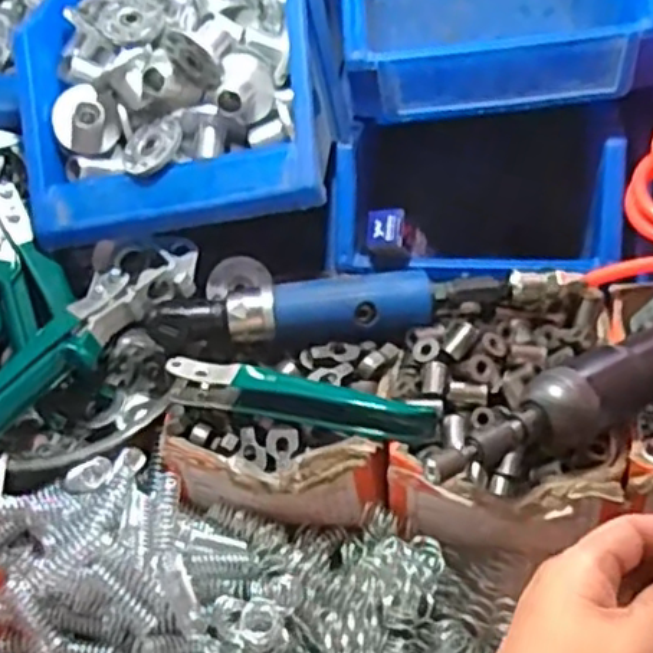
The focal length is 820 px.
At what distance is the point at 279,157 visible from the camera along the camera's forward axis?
0.503 meters

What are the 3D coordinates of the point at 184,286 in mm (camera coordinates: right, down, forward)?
(-89, -25, 514)

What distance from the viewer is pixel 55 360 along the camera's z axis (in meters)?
0.499

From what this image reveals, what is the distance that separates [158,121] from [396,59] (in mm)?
157

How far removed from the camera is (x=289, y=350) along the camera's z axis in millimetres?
516

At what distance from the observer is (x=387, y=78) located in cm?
52.5

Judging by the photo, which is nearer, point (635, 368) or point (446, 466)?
point (446, 466)

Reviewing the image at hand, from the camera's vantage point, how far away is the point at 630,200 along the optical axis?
0.552 meters

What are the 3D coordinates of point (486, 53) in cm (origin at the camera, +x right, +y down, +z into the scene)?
(10.0, -17.1, 51.9)

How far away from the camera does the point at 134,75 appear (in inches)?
20.79

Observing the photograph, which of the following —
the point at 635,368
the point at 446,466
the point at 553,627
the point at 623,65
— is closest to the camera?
the point at 553,627

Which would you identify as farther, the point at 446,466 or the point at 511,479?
the point at 511,479

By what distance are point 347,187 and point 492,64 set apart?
133 mm

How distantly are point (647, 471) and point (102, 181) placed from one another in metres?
0.376

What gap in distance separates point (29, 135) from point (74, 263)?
10.1cm

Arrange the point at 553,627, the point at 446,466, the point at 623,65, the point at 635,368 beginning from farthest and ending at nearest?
the point at 623,65
the point at 635,368
the point at 446,466
the point at 553,627

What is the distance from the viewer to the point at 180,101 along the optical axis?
532 millimetres

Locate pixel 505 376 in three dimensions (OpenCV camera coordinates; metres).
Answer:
(0.106, 0.029, 0.494)

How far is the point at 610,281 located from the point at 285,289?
21.0 centimetres

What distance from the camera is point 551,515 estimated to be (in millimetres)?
432

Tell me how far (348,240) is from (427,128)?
0.527 feet

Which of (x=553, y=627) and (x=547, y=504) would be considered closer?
(x=553, y=627)

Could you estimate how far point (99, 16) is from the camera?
22.35 inches
